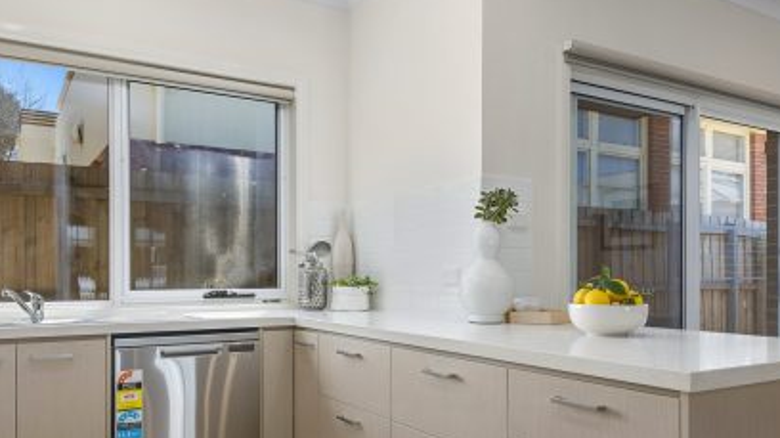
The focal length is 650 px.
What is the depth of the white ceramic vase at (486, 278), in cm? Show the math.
Edges: (486, 221), (486, 324)
True size ~ 39.1 cm
Size in pixels = 324 - 221 = 103 px
Depth = focal length * true size / size in pixels = 650 * 39.1 / 103 = 246.7 cm
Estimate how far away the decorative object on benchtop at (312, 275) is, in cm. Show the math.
Edges: (316, 240), (313, 310)
True size ~ 35.6 cm
Size in pixels = sqrt((316 - 313)**2 + (310 - 240)**2) = 70 px
Depth = focal length * true size / size in pixels = 650 * 35.6 / 70 = 330.6 cm
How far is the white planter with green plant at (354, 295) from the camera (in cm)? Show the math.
Edges: (331, 293), (378, 293)
True size ~ 23.5 cm
Size in pixels = 378 - 331 = 47 px
Depth = focal length * true size / size in pixels = 650 * 23.5 / 47 = 325.0 cm
